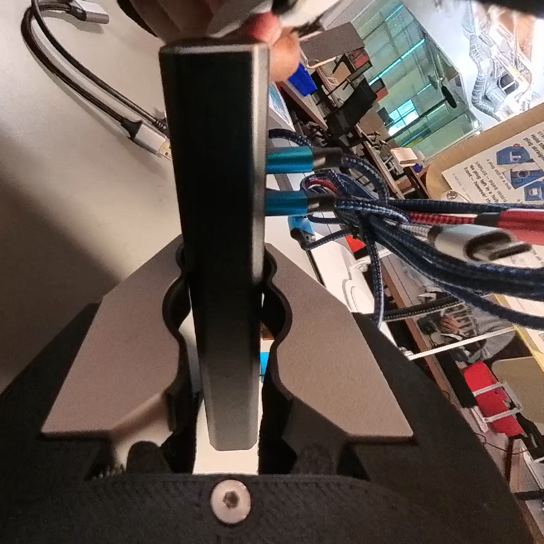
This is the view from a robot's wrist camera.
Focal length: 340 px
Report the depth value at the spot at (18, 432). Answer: About 57 millimetres from the camera.
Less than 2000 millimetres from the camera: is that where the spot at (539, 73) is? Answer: no
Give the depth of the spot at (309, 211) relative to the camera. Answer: Depth: 105 millimetres.
